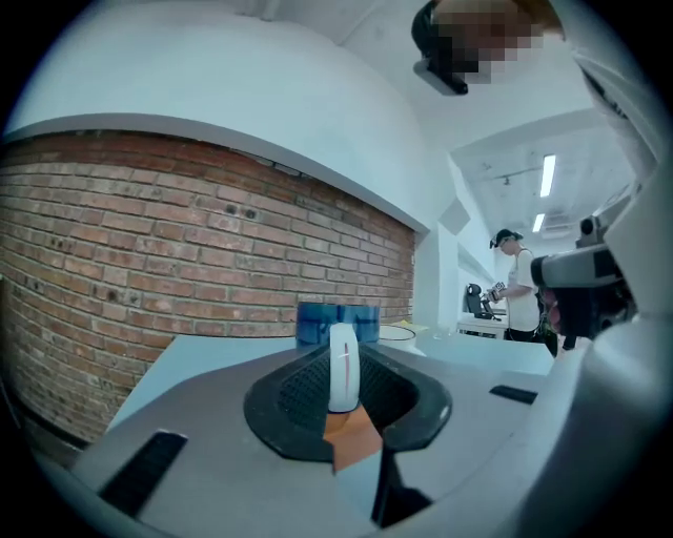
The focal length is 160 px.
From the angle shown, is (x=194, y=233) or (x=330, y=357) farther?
(x=194, y=233)

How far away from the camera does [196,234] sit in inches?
15.87

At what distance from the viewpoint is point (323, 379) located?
8.8 cm

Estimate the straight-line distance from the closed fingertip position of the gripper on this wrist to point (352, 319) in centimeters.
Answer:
1.6

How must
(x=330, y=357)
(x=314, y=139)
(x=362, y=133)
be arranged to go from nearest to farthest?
1. (x=330, y=357)
2. (x=314, y=139)
3. (x=362, y=133)

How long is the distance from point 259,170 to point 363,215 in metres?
0.538

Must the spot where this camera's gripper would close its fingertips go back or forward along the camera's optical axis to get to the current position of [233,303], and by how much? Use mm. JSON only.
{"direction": "forward", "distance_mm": 354}

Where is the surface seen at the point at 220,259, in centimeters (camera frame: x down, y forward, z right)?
(-2.9, 44.8, -39.0)

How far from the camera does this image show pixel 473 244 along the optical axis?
1.763m

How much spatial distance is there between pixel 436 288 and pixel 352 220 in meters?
0.688

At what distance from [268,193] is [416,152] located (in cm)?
118.0

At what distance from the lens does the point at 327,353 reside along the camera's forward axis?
0.095 metres

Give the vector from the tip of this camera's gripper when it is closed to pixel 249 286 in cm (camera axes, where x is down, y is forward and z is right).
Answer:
(0.9, 38.8, -31.5)

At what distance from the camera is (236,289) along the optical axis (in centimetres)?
47.2

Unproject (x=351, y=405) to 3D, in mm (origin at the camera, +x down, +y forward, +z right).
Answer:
(96, 91, 8)

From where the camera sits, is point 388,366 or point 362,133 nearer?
point 388,366

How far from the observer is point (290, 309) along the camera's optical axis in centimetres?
57.5

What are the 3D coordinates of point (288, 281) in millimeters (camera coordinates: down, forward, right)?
(49, 579, -192)

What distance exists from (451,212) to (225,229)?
129.7 centimetres

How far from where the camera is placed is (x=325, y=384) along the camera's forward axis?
90 mm

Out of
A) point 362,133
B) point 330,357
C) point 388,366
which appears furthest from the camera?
point 362,133

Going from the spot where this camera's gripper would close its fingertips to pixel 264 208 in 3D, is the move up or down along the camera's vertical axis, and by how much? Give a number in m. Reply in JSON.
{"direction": "up", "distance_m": 0.274}

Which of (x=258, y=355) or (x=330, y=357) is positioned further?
(x=258, y=355)

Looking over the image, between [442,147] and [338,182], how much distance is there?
3.478 feet

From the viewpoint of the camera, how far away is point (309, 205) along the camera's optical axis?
645 millimetres

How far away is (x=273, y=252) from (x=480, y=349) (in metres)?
0.875

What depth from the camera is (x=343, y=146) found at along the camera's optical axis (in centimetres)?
59.5
